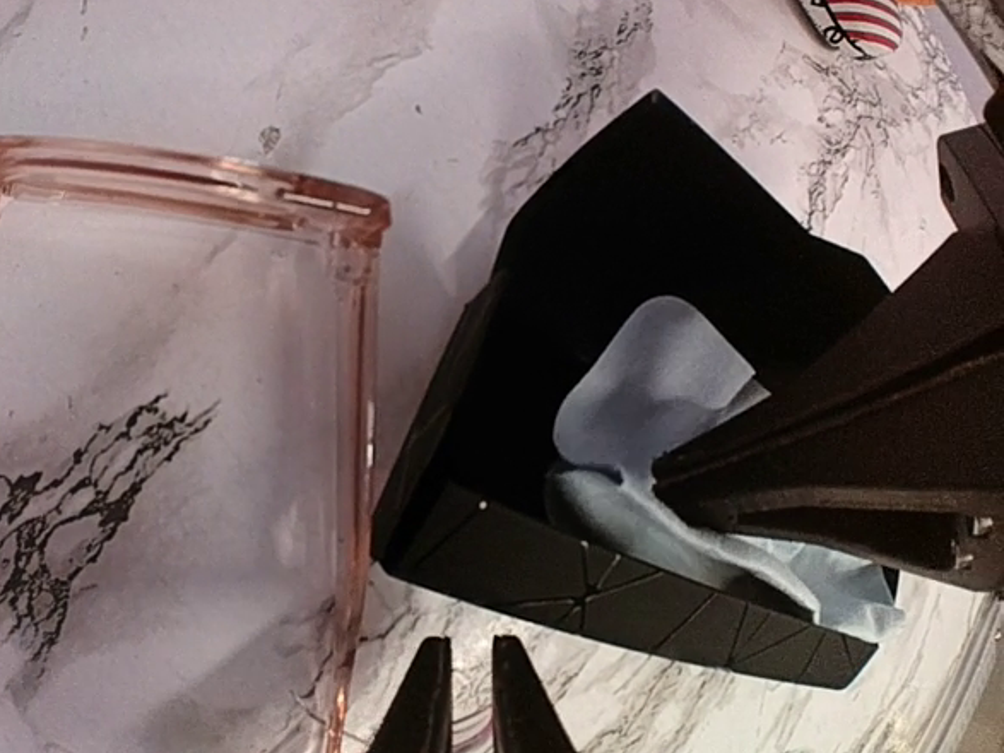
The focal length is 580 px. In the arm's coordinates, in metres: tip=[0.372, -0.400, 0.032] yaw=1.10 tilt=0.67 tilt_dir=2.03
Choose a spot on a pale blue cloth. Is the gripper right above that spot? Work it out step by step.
Pale blue cloth: pixel (671, 380)
Spot straight below the gripper: (429, 623)
Gap right in the picture: about 0.048 m
Gap up in the picture: about 0.050 m
Picture right, in the arm's axes = (cos(yaw), sin(yaw)) = (cos(1.10), sin(1.10)) = (0.454, 0.891)
Picture up, in the arm's axes = (-sin(yaw), cos(yaw)) = (-0.891, 0.454)
Move = gap right * picture right + gap up * picture up = 0.048 * (0.454, 0.891) + 0.050 * (-0.891, 0.454) = (-0.023, 0.065) m
New position = tip + move = (0.372, -0.400) + (-0.023, 0.065) = (0.349, -0.335) m
Distance to move = sqrt((-0.023)^2 + 0.065^2) = 0.069 m
Lined up (within 0.02 m)? 0.069 >= 0.02, so no
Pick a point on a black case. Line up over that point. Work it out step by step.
Black case: pixel (652, 214)
Spot straight below the gripper: (429, 623)
Gap right in the picture: about 0.034 m
Gap up in the picture: about 0.080 m
Picture right, in the arm's axes = (cos(yaw), sin(yaw)) = (cos(1.10), sin(1.10)) = (0.454, 0.891)
Picture up, in the arm's axes = (-sin(yaw), cos(yaw)) = (-0.891, 0.454)
Move = gap right * picture right + gap up * picture up = 0.034 * (0.454, 0.891) + 0.080 * (-0.891, 0.454) = (-0.056, 0.067) m
New position = tip + move = (0.372, -0.400) + (-0.056, 0.067) = (0.316, -0.333) m
Distance to move = sqrt((-0.056)^2 + 0.067^2) = 0.087 m
Lined up already (within 0.02 m)? 0.087 >= 0.02, so no
